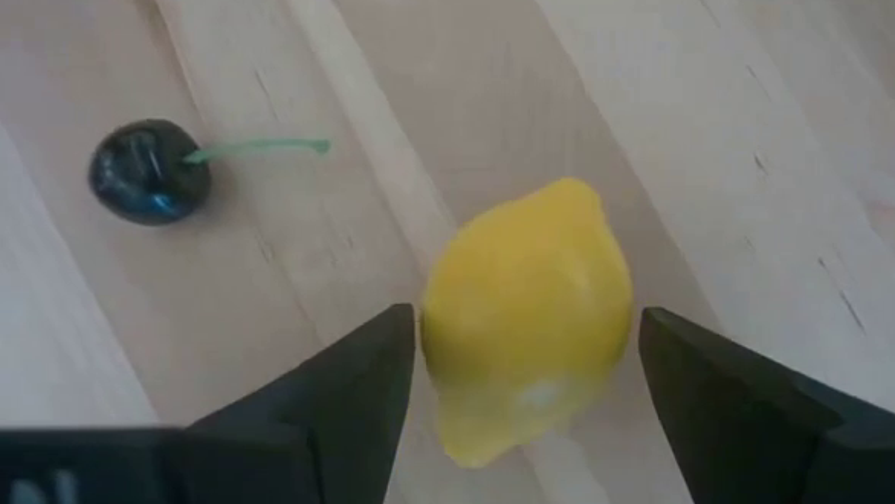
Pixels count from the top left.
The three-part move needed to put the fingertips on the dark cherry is 9.2 centimetres to the left, 3.3 centimetres up and 2.0 centimetres forward.
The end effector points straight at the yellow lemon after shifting 0.4 centimetres to the left and 1.1 centimetres up.
